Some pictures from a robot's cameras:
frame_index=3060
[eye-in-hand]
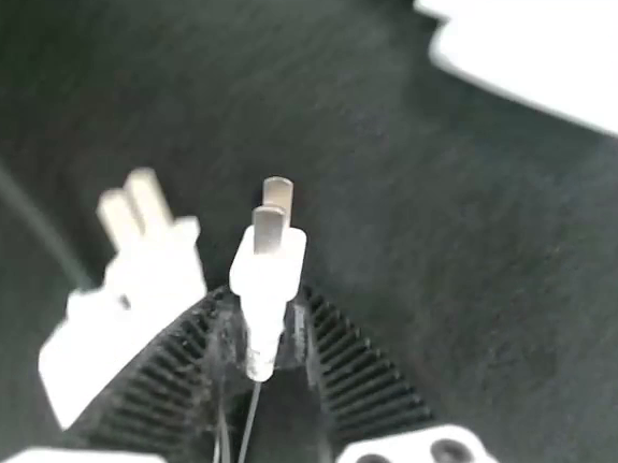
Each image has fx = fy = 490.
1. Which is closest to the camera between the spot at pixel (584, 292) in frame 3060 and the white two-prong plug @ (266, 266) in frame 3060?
the white two-prong plug @ (266, 266) in frame 3060
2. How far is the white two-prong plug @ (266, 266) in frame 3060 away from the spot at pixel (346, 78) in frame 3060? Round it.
roughly 5 centimetres
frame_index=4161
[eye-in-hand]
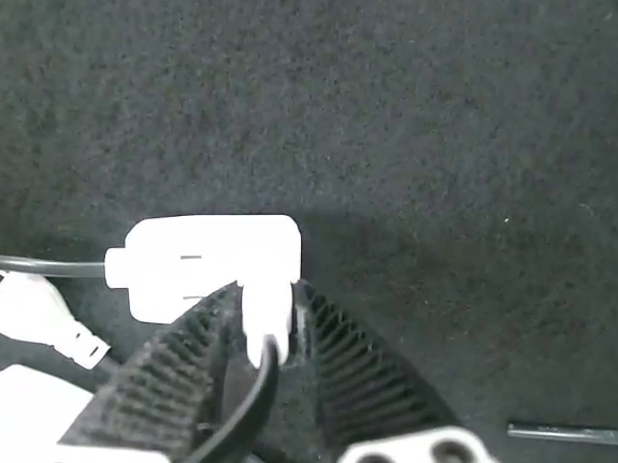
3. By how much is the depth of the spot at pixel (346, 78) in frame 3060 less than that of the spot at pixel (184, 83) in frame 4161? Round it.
4 centimetres
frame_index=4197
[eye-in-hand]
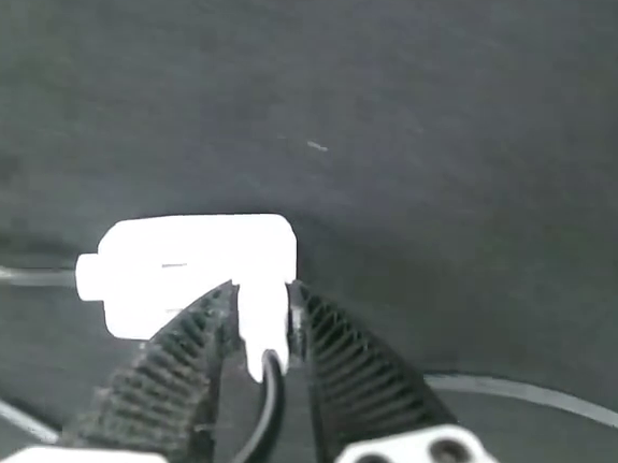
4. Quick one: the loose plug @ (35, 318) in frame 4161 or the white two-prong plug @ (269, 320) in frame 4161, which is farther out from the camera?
the loose plug
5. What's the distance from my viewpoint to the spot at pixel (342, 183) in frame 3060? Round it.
roughly 12 centimetres
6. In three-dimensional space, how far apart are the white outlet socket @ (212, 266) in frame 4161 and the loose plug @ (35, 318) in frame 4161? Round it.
roughly 6 centimetres
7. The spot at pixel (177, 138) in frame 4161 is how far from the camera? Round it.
roughly 15 centimetres
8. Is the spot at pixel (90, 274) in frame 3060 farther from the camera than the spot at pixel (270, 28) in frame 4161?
nope
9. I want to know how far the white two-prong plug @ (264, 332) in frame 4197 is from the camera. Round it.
roughly 12 centimetres
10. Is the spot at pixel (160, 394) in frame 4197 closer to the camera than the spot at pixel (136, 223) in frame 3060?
yep
